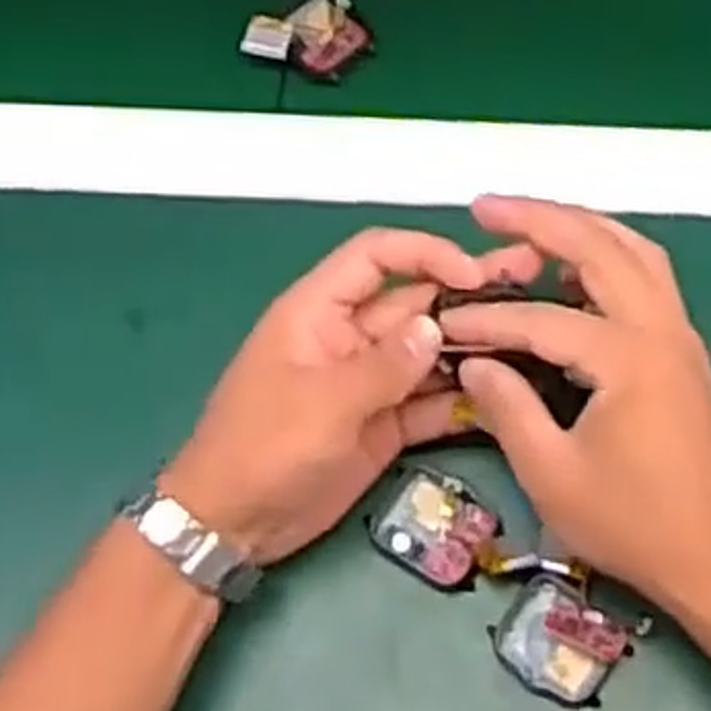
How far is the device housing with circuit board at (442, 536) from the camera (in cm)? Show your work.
Endpoints: (368, 517), (472, 584)
True size ≈ 4.8 cm
Size in the image = √((472 − 368)² + (584 − 517)²) = 124 px
Focal length ≈ 1330 px
Distance from the camera = focal length × true size ÷ size in the image = 1330 × 4.8 ÷ 124 = 51.5 cm
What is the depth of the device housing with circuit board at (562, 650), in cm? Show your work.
Endpoints: (509, 607), (607, 679)
True size ≈ 4.6 cm
Size in the image = √((607 − 509)² + (679 − 607)²) = 122 px
Distance from the camera = focal length × true size ÷ size in the image = 1330 × 4.6 ÷ 122 = 50.1 cm
